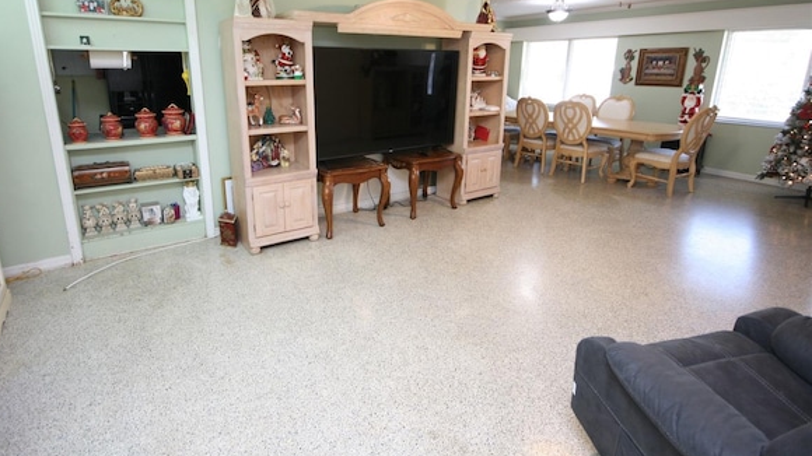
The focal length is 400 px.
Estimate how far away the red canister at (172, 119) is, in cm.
310.4
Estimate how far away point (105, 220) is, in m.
3.104
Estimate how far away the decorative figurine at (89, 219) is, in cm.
302.5
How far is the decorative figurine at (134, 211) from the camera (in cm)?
320.2
